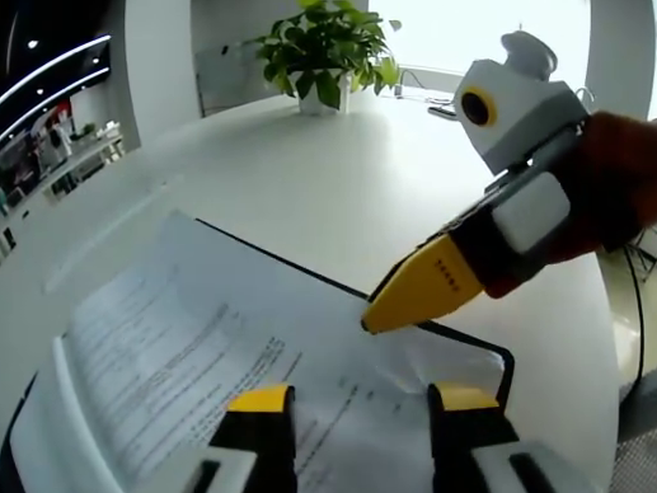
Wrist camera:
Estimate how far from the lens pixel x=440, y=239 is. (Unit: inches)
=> 3.7 inches
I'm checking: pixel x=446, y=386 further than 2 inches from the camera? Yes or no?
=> yes
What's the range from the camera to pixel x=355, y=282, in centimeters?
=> 18.2 centimeters
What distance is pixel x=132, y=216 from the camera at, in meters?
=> 0.304 meters
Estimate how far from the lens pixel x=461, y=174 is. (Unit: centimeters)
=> 31.8 centimeters
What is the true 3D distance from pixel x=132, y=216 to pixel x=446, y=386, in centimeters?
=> 40.3 centimeters
